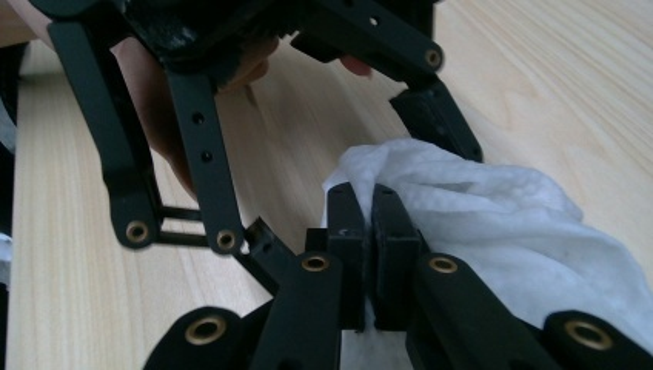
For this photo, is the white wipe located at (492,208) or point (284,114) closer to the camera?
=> The white wipe located at (492,208).
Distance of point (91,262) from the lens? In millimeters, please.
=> About 153 mm.
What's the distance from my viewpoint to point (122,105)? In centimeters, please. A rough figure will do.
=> About 9 cm.
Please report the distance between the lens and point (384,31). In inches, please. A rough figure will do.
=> About 4 in.
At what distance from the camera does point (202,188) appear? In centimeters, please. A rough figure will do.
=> About 9 cm.
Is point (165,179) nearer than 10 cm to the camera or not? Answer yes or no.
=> No.
